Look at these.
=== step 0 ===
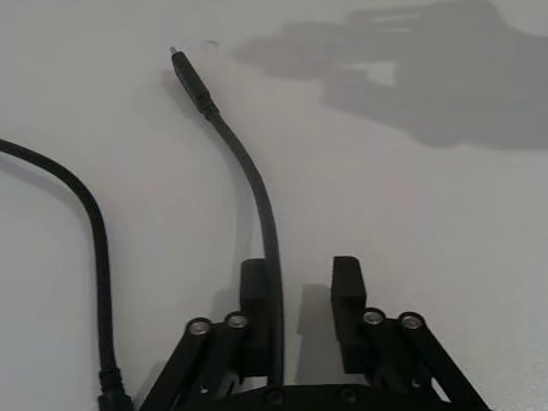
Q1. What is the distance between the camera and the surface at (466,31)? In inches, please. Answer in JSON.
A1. {"estimate_in": 10.5}

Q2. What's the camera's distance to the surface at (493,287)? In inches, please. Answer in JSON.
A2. {"estimate_in": 6.7}

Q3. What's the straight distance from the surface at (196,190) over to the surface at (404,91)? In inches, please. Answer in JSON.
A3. {"estimate_in": 4.3}

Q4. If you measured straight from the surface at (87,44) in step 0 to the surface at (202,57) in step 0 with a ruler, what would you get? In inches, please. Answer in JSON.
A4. {"estimate_in": 2.1}

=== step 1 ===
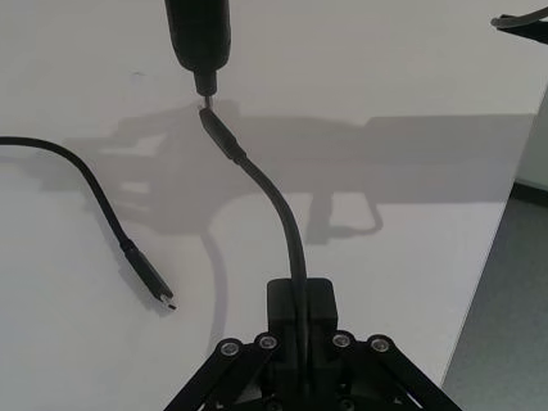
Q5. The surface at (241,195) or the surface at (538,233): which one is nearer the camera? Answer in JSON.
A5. {"estimate": "surface at (241,195)"}

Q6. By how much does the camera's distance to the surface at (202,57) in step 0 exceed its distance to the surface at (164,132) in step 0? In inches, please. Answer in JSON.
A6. {"estimate_in": 1.4}

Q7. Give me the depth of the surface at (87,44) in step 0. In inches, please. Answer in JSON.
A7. {"estimate_in": 9.6}

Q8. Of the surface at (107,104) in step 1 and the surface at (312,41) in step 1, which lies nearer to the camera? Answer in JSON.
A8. {"estimate": "surface at (107,104) in step 1"}

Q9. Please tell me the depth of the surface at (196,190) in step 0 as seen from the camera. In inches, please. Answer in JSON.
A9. {"estimate_in": 7.5}

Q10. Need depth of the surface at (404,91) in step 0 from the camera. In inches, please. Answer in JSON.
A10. {"estimate_in": 9.2}

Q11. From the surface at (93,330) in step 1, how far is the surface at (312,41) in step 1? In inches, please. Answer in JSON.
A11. {"estimate_in": 10.5}

